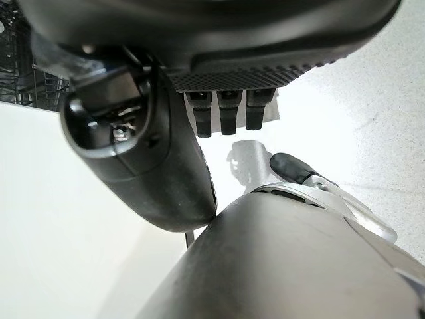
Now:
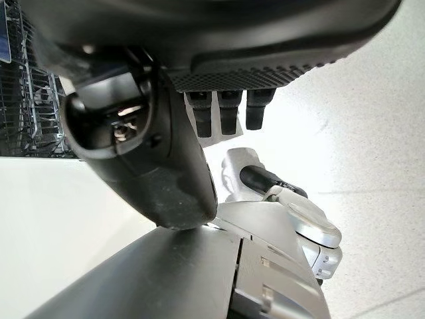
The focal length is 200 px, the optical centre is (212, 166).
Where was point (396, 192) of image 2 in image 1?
out of view
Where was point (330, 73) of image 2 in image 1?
[388, 62]
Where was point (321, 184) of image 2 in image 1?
[357, 181]
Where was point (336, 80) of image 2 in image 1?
[394, 70]
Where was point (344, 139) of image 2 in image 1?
[393, 136]
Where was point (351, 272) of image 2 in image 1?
hidden
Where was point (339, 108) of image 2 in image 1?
[392, 102]
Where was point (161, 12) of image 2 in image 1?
on the gripper
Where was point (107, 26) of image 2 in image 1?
on the gripper
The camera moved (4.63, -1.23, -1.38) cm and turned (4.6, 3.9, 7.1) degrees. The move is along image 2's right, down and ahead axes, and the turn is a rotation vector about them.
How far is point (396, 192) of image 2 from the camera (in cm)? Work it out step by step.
Same point in image 1: out of view, so can't triangulate
Depth ≈ 54.1 cm
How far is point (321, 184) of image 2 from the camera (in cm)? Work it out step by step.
Same point in image 1: (357, 181)
Lens distortion: small
Without the rotation = (357, 181) rotated by (-4.6, -3.9, -7.1) degrees = (340, 180)
Shift in x = 340 − 321 = 19 px
Pixels from centre = 340 − 212 = 128 px
Depth = (focal length × move right − pixels from centre × move ahead) / shift = (200 × 4.63 − 128 × (-1.38)) / 19 = (926 − (-176.64)) / 19 = 1102.64 / 19 = 58.0 cm
